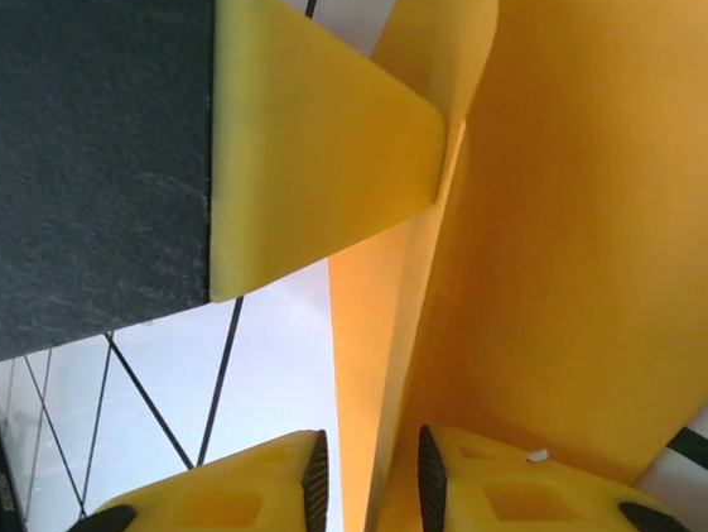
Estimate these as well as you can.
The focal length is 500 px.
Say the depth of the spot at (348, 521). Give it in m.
About 0.117m from the camera.

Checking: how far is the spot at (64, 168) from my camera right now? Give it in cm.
It's about 5.4cm away.

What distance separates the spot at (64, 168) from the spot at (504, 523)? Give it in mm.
roughly 65mm

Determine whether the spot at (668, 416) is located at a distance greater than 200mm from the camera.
no

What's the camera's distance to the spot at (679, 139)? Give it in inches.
Somewhere near 2.8in.

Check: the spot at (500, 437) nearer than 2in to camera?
no

